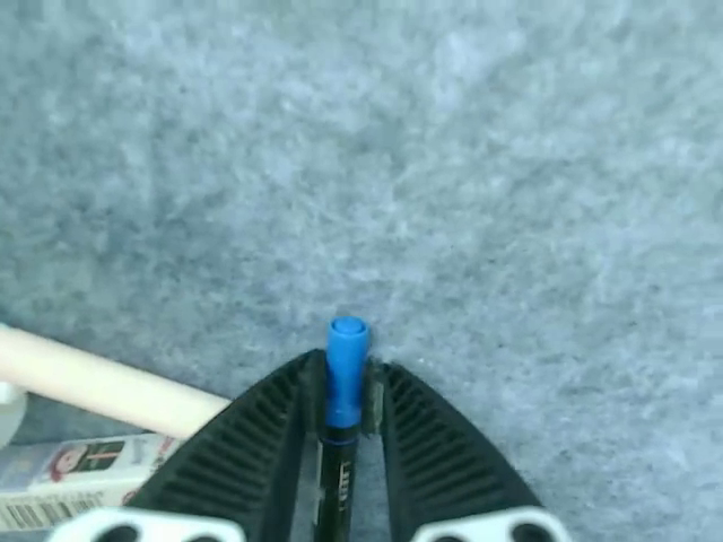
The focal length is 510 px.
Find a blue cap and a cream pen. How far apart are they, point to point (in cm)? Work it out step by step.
Blue cap: at (347, 361), depth ~ 11.3 cm
Cream pen: at (102, 385), depth ~ 11.6 cm
Difference in the image plane ~ 5.6 cm
Depth difference = 11.6 - 11.3 = 0.3 cm
Distance = sqrt(difference in the image plane**2 + depth difference**2) = sqrt(5.6**2 + 0.3**2) = 5.6 cm
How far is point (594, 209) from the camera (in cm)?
10.6
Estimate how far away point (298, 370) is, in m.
0.11
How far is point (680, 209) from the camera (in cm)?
10.6
